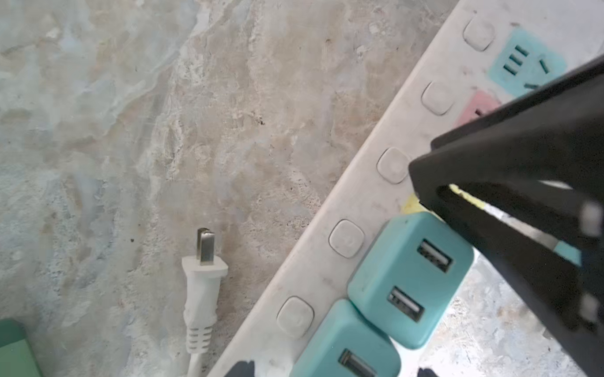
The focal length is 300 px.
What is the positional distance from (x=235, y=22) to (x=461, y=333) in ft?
0.714

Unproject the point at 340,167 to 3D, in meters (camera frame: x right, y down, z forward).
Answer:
(0.023, -0.011, 0.173)

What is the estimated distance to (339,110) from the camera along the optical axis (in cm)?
17.9

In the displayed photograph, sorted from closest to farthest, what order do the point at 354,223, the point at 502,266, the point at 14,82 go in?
the point at 502,266 → the point at 354,223 → the point at 14,82

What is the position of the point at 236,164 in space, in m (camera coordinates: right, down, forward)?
(-0.037, -0.012, 0.177)

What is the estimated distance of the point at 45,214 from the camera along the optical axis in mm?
179

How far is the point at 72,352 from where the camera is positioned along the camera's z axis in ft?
0.545

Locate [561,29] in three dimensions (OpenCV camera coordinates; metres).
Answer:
(0.140, -0.080, 0.146)

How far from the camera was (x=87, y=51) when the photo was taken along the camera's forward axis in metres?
0.192

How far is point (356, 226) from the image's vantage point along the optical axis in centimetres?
13.8

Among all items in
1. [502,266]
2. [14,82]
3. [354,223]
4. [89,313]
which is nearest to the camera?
[502,266]

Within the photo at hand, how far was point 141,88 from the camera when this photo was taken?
0.187m

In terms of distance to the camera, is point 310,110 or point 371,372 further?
point 310,110

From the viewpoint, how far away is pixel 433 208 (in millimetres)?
101

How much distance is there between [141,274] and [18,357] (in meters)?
0.061

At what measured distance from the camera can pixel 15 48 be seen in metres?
0.195

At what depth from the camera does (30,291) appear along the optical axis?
0.173 meters

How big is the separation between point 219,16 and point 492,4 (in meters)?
0.157

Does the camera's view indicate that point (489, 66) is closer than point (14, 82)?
Yes

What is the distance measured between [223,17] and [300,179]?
0.104 metres

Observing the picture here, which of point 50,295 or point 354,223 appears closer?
point 354,223

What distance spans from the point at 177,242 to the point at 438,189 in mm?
140

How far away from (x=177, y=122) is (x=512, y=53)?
0.613 ft
